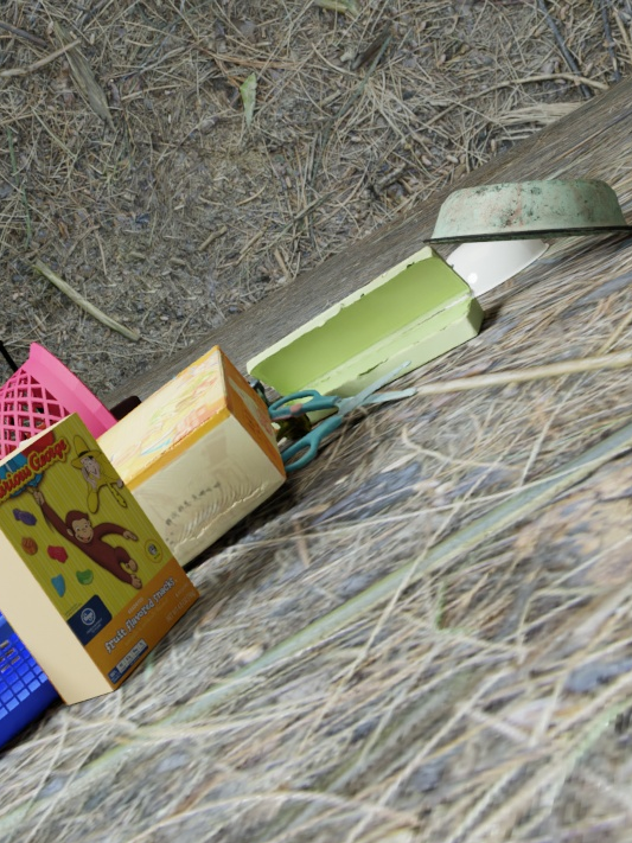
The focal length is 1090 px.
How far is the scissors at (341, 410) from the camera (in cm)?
79.2
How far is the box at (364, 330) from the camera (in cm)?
88.5
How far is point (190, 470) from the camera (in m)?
0.724
